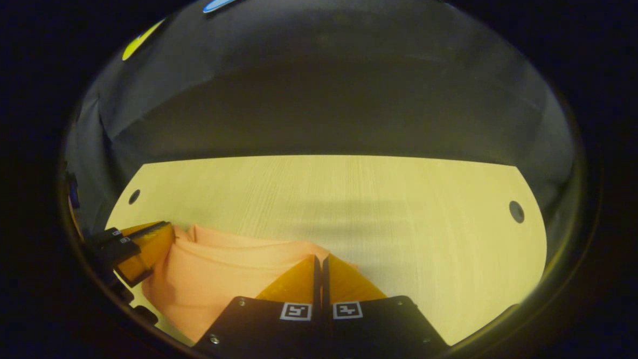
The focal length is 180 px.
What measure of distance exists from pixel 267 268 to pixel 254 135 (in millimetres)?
239

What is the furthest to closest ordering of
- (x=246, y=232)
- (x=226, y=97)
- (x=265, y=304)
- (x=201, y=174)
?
1. (x=201, y=174)
2. (x=226, y=97)
3. (x=246, y=232)
4. (x=265, y=304)

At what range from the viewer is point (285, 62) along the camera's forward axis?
175 mm

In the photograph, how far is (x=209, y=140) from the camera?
0.294 meters

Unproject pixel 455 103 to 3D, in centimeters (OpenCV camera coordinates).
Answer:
(20.7, -13.4, 17.8)

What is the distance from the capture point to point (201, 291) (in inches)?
5.03

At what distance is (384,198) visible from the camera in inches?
8.47

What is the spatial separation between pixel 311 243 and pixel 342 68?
0.242m

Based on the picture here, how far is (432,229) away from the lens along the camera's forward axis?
169 mm

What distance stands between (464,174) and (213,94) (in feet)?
1.508

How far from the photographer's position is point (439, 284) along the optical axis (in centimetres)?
11.5

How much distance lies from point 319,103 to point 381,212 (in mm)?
187

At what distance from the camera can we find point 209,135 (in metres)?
0.284

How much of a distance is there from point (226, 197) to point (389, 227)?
0.762 ft

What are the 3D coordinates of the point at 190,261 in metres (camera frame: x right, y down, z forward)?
(-0.168, 0.119, 0.154)

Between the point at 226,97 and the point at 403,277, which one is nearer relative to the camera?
the point at 403,277

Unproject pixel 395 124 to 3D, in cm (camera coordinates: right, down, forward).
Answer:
(11.8, -9.6, 23.6)

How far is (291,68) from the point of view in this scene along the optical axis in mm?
182

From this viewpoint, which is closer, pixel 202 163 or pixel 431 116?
pixel 431 116

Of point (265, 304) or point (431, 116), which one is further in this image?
point (431, 116)

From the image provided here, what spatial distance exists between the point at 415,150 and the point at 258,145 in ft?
0.932

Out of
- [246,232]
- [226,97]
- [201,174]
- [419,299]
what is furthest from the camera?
[201,174]

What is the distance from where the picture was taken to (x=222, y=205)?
8.81 inches
